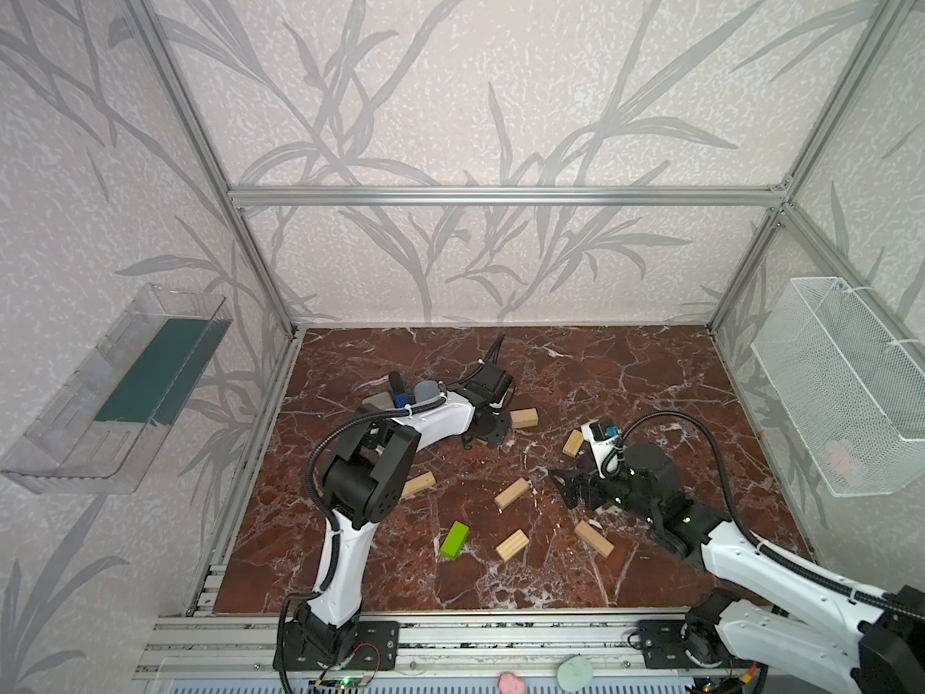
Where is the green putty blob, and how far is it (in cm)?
(575, 673), 70.7 cm
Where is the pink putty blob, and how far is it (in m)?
(510, 686), 0.696 m
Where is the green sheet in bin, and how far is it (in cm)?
(162, 377), 65.1 cm
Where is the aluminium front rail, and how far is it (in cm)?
(209, 643), 76.5 cm
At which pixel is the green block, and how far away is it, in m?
(456, 536), 0.854 m
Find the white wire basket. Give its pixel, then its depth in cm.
(852, 423), 80.3 cm
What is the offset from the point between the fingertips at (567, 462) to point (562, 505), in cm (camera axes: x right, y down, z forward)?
0.4, 10.4, 7.6
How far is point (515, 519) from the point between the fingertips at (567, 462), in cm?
16.9
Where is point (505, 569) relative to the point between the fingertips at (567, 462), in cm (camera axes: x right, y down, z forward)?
-11.7, 20.1, 0.1
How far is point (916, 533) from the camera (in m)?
0.71
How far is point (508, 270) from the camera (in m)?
1.15
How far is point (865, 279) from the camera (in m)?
0.80
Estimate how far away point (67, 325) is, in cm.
61.7
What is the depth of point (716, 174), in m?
0.96
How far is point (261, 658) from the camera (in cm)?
75.0
